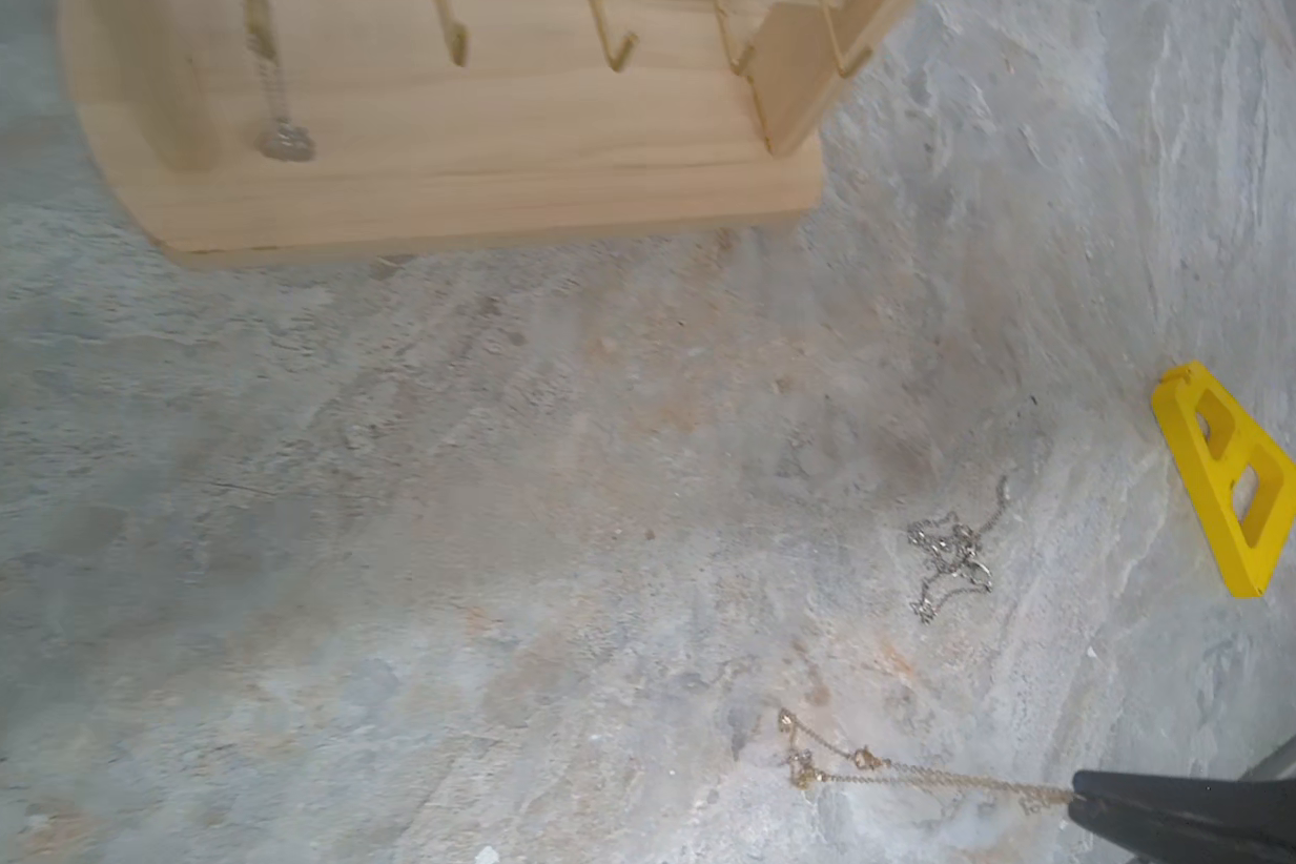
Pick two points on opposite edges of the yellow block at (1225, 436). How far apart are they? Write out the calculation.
Physical span ≈ 12.4 cm
Opposite edges: (1194, 361), (1277, 560)
Span in pixels = sqrt((1277 - 1194)^2 + (560 - 361)^2) = 216 px
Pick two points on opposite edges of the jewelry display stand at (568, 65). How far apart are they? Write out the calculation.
Physical span ≈ 24.1 cm
Opposite edges: (64, 65), (862, 65)
Span in pixels = 862 - 64 = 798 px
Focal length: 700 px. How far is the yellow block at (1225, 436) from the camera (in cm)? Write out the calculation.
Distance from the camera = focal length * physical span / span in pixels = 700 * 12.4 / 216 = 40.2 cm
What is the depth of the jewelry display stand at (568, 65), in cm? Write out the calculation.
Distance from the camera = focal length * physical span / span in pixels = 700 * 24.1 / 798 = 21.1 cm
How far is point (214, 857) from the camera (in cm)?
19.6
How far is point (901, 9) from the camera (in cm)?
23.1
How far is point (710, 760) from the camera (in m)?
0.264
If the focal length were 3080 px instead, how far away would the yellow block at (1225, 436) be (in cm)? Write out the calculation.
Distance from the camera = focal length * physical span / span in pixels = 3080 * 12.4 / 216 = 176.8 cm
